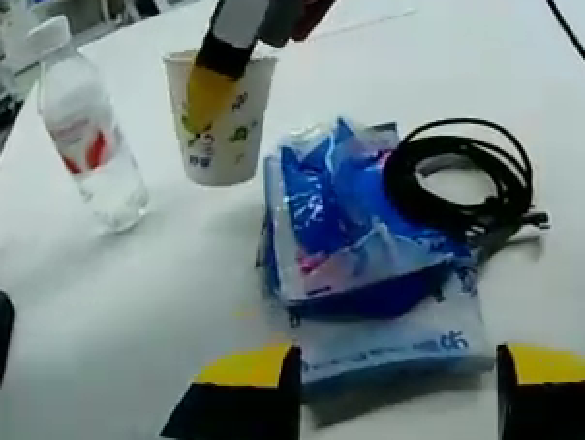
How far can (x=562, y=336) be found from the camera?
18.1 cm

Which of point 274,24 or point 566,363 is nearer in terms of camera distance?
point 566,363

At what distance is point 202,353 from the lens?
23.2 centimetres

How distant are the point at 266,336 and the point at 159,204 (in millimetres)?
170

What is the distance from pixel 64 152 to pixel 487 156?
0.32m

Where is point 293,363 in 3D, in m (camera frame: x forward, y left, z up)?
(0.108, 0.001, -0.039)

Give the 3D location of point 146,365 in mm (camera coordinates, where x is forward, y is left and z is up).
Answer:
(232, 94, -89)

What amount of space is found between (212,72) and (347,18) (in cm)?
51.1

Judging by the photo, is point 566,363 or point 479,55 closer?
point 566,363

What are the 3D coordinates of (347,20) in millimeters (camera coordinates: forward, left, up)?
(618, -80, 329)

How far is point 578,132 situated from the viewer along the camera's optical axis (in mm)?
298

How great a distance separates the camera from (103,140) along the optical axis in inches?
11.08

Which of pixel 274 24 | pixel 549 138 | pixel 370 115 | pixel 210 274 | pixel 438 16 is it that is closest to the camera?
pixel 274 24

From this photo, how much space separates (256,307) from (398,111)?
241 mm

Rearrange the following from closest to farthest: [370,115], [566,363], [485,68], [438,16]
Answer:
[566,363] → [370,115] → [485,68] → [438,16]

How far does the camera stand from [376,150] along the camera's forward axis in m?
0.30

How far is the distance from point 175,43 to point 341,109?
467 millimetres

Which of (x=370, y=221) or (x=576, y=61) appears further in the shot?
(x=576, y=61)

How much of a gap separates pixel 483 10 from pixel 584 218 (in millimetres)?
516

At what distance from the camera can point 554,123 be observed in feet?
1.03

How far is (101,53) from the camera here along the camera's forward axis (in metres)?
0.81

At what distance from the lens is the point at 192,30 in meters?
0.75

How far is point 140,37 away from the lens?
81.2 cm
